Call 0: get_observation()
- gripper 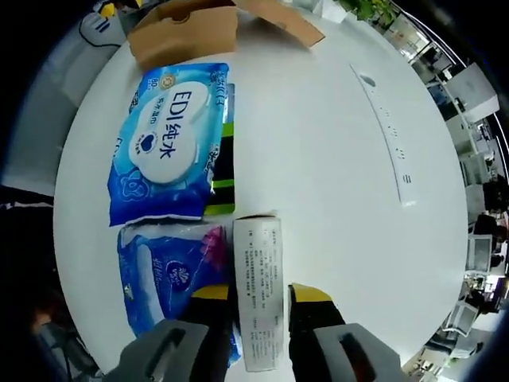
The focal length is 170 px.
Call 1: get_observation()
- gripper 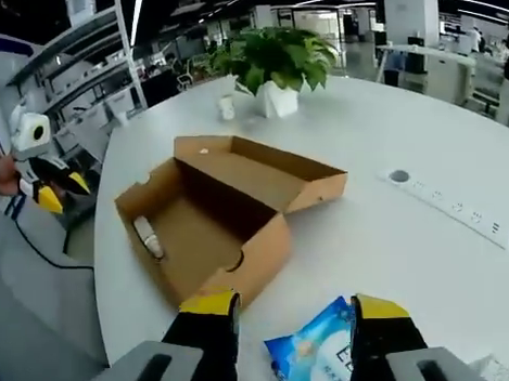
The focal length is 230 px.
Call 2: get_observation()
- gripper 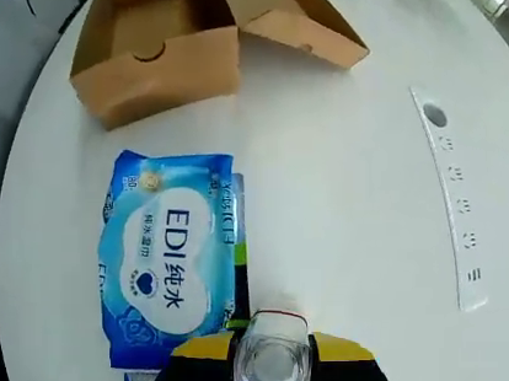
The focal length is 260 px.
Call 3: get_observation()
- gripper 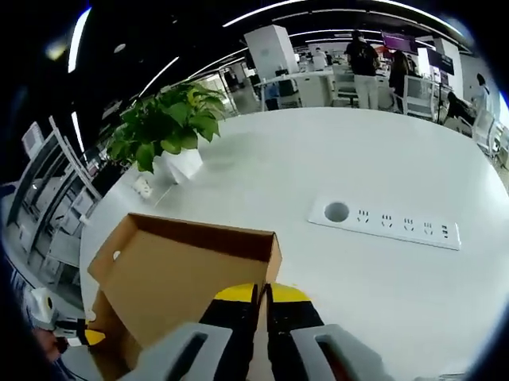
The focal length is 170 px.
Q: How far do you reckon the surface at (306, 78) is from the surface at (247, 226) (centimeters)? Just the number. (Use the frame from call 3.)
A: 289.0
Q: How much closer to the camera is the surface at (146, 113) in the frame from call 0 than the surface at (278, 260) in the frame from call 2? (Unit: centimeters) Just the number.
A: 9.7
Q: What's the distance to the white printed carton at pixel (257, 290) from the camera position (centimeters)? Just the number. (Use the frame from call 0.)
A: 8.7
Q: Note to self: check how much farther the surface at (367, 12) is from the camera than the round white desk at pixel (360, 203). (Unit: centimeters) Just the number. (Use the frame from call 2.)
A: 11.9
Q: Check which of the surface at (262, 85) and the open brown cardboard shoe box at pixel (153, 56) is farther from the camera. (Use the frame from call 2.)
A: surface at (262, 85)
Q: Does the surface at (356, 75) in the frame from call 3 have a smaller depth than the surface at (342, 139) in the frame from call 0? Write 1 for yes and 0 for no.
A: 0
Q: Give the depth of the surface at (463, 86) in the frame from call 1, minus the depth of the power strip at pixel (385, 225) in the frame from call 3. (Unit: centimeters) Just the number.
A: 161.7
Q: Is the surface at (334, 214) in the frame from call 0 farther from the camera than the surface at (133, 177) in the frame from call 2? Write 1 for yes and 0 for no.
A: 0
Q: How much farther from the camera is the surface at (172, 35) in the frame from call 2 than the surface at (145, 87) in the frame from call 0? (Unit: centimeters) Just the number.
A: 18.6
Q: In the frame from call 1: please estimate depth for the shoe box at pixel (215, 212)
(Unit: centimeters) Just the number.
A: 41.4
